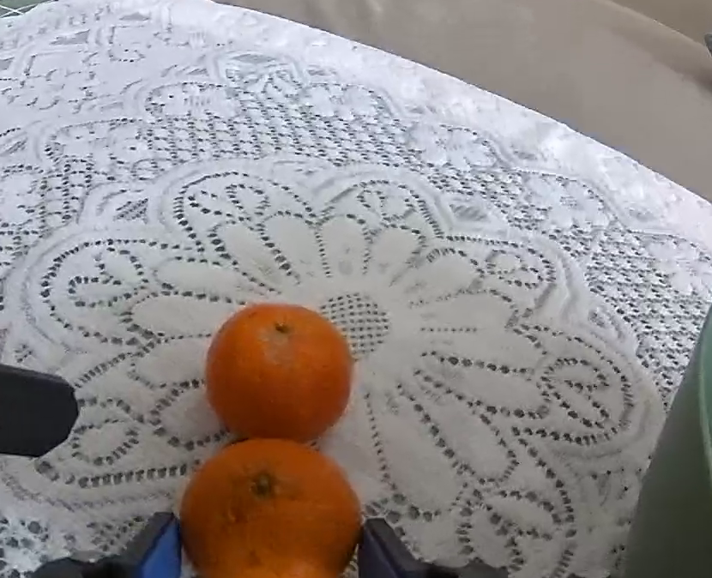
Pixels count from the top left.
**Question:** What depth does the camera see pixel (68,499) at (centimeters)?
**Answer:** 16 centimeters

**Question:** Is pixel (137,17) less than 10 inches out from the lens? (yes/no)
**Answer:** no

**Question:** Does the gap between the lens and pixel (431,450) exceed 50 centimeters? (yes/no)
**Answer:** no

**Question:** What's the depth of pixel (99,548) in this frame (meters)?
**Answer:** 0.15 meters

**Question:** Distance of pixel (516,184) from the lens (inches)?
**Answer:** 14 inches

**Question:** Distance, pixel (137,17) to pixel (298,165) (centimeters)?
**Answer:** 27 centimeters

